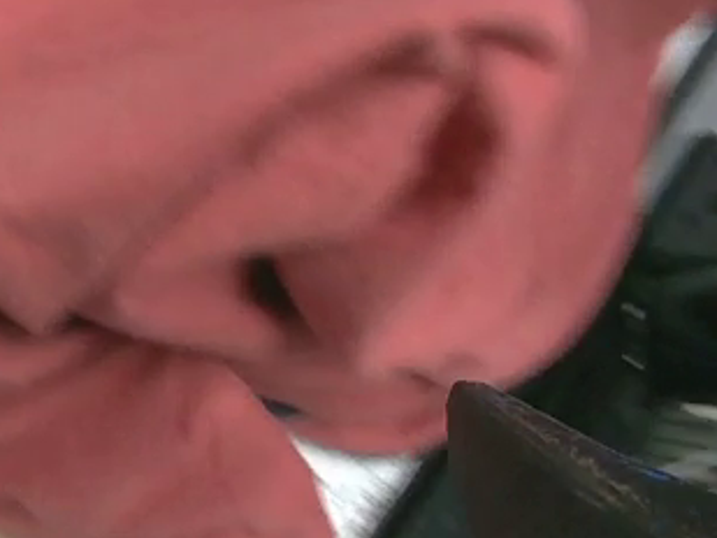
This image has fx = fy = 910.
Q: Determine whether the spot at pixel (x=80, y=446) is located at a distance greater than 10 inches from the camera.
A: no
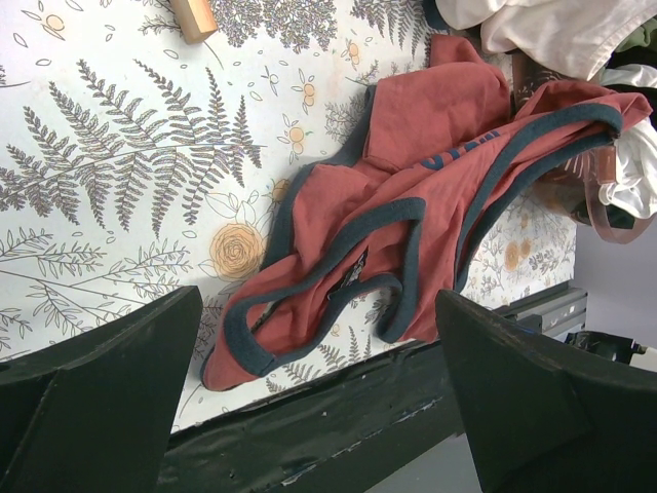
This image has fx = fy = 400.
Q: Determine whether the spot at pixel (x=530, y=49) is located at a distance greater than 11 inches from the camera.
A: yes
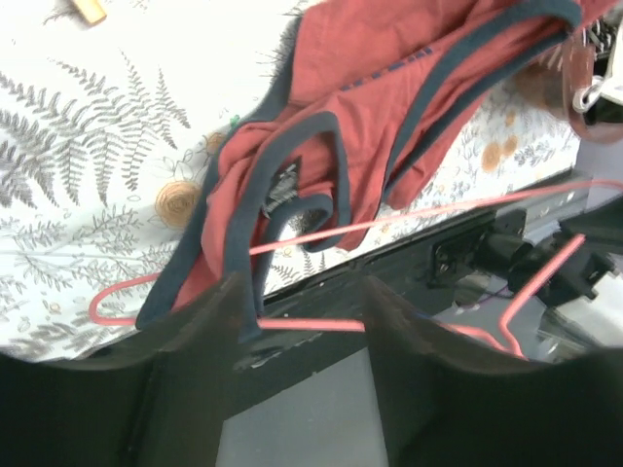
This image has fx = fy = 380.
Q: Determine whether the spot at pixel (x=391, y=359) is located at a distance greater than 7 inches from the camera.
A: no
